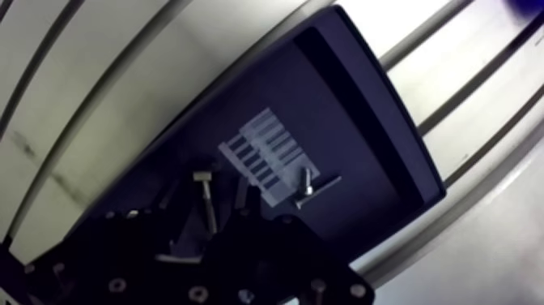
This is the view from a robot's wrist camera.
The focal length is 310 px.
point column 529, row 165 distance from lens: 180 mm
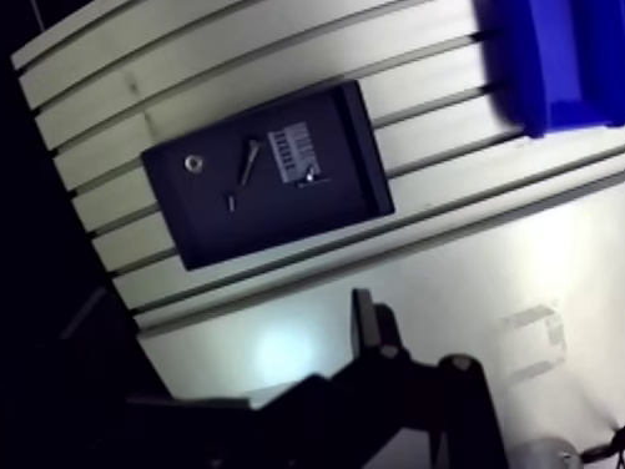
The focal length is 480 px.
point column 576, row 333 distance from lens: 485 mm
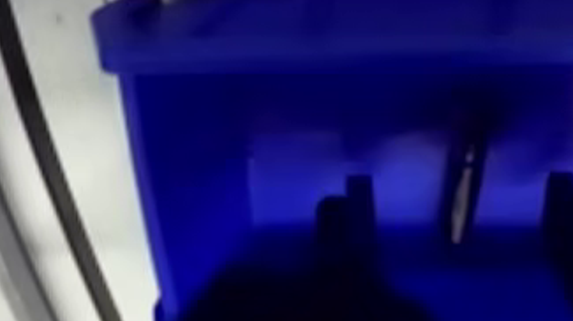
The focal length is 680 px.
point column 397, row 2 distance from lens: 149 mm
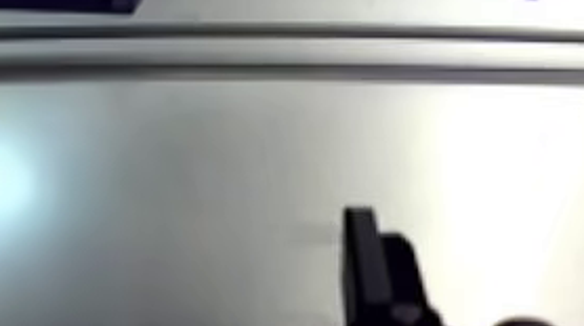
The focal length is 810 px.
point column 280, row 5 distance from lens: 505 mm
